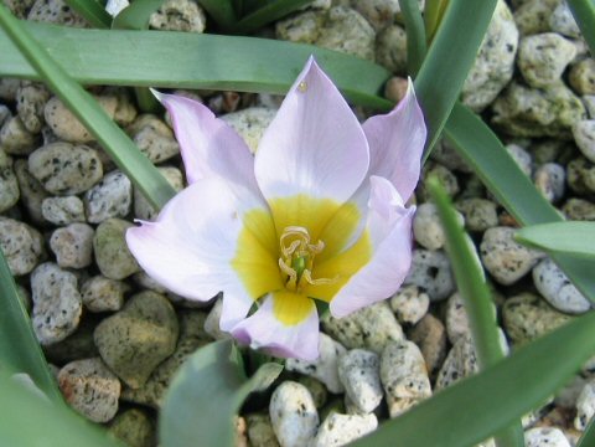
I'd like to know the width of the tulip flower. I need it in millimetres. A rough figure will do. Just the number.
61
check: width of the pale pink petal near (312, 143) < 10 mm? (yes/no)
no
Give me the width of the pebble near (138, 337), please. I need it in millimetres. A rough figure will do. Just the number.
17
